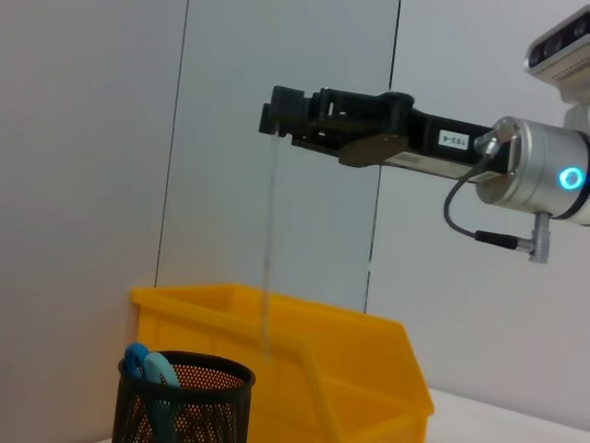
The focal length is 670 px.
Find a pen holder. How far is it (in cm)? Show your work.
Pixel: (208, 410)
Opposite edges: (118, 397), (249, 397)
Apparent size = 249 − 118 = 131 px
True size ≈ 7.5 cm
Depth = focal length × true size ÷ apparent size = 670 × 7.5 ÷ 131 = 38.4 cm
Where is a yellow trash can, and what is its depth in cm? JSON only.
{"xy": [340, 379], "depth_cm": 58.3}
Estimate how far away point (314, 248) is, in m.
0.80
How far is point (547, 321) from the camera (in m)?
0.78
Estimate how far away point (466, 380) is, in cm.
82.3
